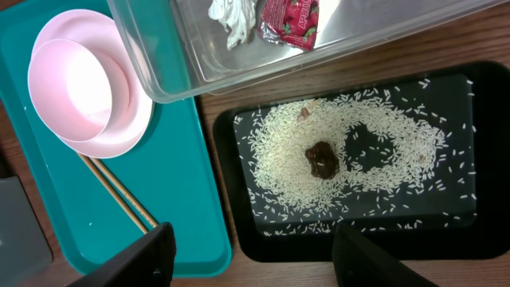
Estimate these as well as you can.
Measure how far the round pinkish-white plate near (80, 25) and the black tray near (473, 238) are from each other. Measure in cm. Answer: ~51.7 centimeters
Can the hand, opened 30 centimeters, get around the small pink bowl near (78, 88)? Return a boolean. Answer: true
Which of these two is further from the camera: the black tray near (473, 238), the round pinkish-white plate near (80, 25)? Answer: The farther one is the round pinkish-white plate.
